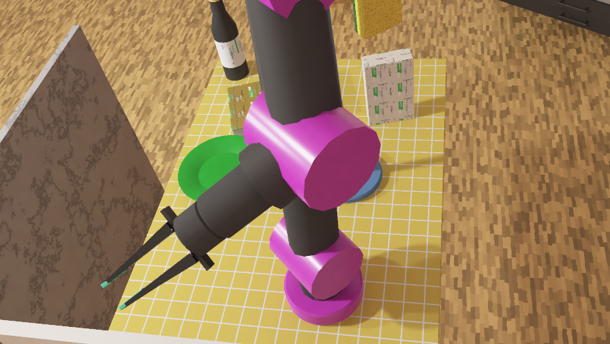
- From the camera's point of view, how much farther is the box seen at [389, 86] than the point at [311, 336] (cm)? Answer in a sentence.
- It's 22.1 centimetres deeper.
- Judging from the image, how far is the point at [311, 336] from the box seen at [389, 86] (cm)? Tell me briefly.
- Roughly 52.5 centimetres.
- What is the true 3D distance from the point at [311, 216] to the point at [316, 45] (cm)? Tell me briefly.
- Estimated: 30.4 centimetres.
- How far is the point at [316, 45] from where the picture was taken (cm)? Answer in a sentence.
- Its depth is about 58.7 centimetres.
